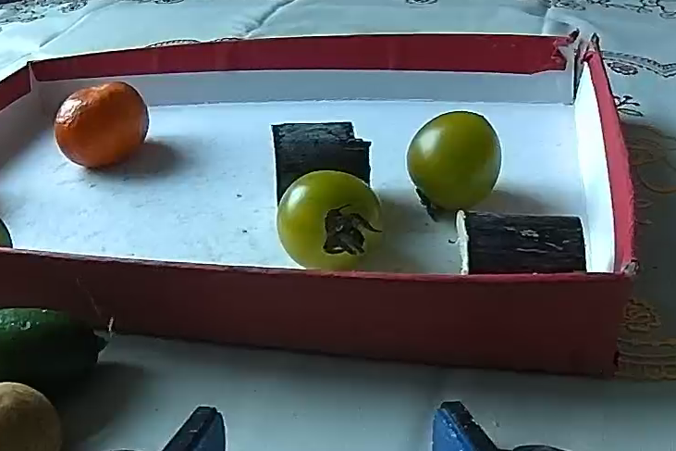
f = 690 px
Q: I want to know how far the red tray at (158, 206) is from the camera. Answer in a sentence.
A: In camera coordinates, the red tray at (158, 206) has a depth of 279mm.
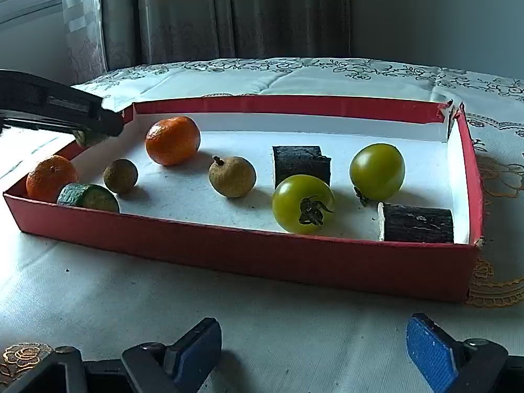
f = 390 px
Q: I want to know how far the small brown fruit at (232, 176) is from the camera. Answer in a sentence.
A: In camera coordinates, the small brown fruit at (232, 176) has a depth of 244mm.
